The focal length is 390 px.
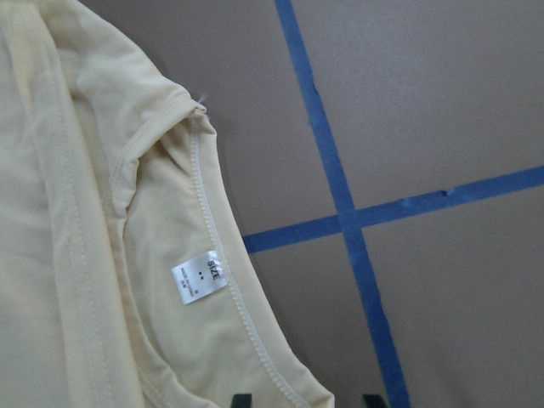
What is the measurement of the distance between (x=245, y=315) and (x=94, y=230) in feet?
0.308

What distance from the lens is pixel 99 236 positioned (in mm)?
212

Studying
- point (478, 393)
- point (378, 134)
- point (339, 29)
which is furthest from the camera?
point (339, 29)

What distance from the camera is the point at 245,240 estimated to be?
211mm

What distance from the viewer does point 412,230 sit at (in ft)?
0.667

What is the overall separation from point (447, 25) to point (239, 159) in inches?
5.80

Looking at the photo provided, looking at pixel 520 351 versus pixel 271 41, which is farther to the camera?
pixel 271 41

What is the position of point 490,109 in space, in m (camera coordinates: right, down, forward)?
(0.120, -0.052, 0.216)

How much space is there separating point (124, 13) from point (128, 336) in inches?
8.03

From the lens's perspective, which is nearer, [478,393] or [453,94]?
[478,393]

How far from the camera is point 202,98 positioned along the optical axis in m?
0.236

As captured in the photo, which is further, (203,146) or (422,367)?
(203,146)

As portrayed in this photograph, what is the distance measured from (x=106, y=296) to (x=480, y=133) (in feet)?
0.710

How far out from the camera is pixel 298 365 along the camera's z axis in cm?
18.6

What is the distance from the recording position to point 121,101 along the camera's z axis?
0.784ft

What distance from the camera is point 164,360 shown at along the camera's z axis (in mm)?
198

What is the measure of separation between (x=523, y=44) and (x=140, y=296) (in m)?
0.256

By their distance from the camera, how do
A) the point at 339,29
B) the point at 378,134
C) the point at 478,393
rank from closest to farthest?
the point at 478,393, the point at 378,134, the point at 339,29

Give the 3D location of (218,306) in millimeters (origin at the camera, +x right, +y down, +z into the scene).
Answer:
(-28, 53, 201)

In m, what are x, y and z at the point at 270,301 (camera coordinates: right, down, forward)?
(-0.001, 0.050, 0.201)

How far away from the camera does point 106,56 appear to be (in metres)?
0.250

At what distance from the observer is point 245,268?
0.669 ft

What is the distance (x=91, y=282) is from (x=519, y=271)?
21.6 cm
